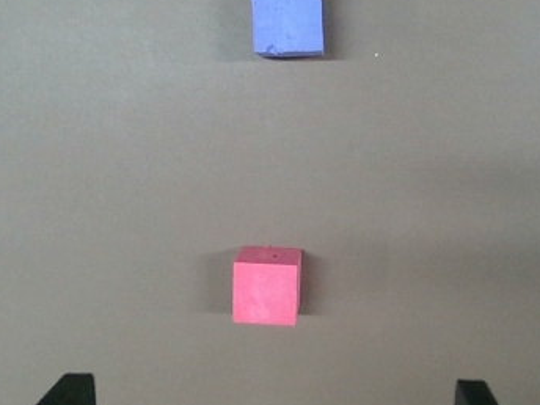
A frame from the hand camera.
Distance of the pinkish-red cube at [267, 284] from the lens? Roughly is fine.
about 57cm
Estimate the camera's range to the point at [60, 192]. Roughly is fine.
about 63cm
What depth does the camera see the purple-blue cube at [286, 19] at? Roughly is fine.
about 53cm
